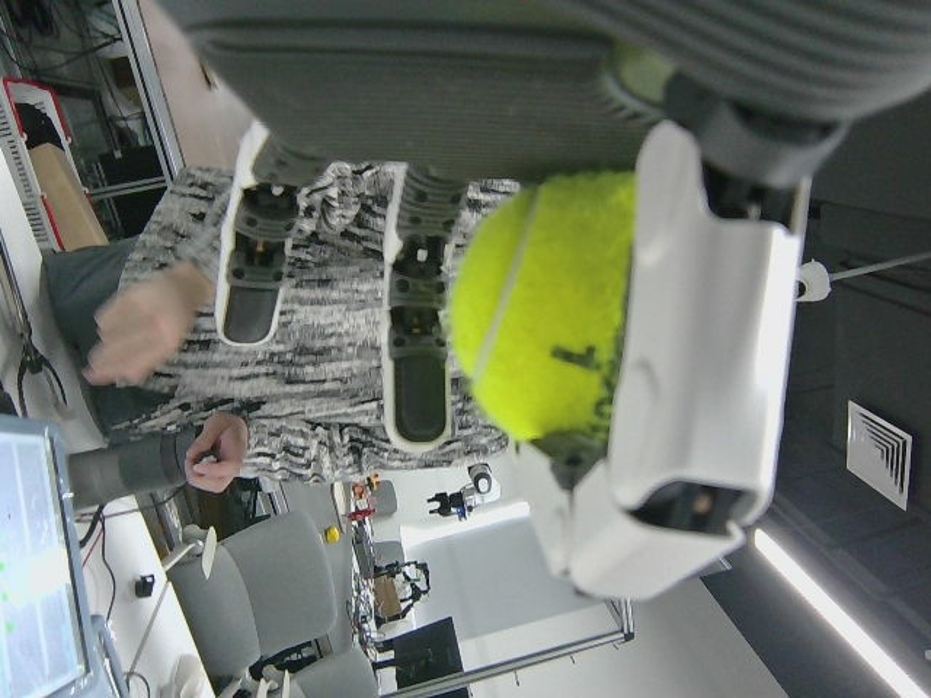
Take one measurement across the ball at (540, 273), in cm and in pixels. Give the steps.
Actual size ≈ 4.2 cm
Edge pixels: (524, 440), (550, 180)
Size in the image = √((550 − 524)² + (440 − 180)²) = 261 px
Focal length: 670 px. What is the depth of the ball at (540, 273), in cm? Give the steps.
Distance from the camera = focal length × actual size / size in the image = 670 × 4.2 / 261 = 10.8 cm
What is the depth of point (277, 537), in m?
2.144
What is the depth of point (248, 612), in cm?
204.4
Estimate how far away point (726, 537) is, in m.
0.076
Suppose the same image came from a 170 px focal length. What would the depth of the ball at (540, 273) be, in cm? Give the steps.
Distance from the camera = focal length × actual size / size in the image = 170 × 4.2 / 261 = 2.7 cm
